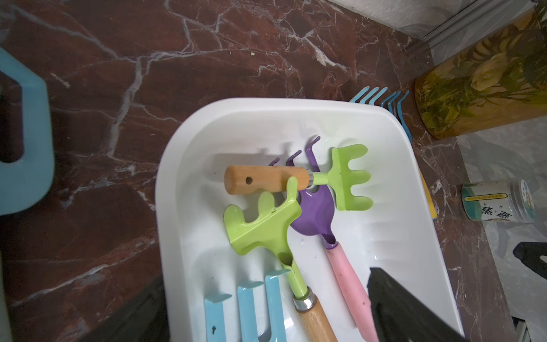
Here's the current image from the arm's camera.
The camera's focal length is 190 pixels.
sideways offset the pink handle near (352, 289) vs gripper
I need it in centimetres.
right by 8.3 cm
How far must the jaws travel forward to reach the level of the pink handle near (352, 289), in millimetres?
62 mm
